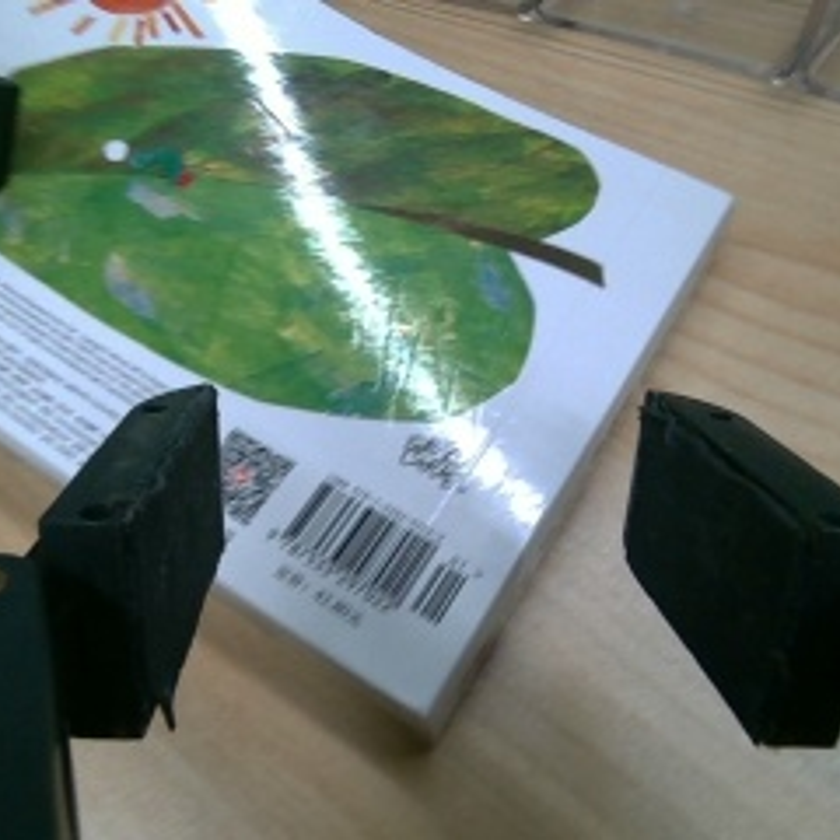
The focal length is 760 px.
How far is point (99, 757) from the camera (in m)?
0.129
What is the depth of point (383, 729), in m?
0.125
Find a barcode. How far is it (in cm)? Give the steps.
Pixel: (355, 537)
Endpoints: (307, 507), (419, 579)
Size in the image = sqrt((419 - 307)^2 + (579 - 507)^2) = 133 px
Physical size ≈ 2.2 cm
Depth = focal length * physical size / size in the image = 760 * 2.2 / 133 = 12.6 cm
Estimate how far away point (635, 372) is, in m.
0.147
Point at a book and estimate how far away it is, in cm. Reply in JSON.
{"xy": [295, 222], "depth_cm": 16.3}
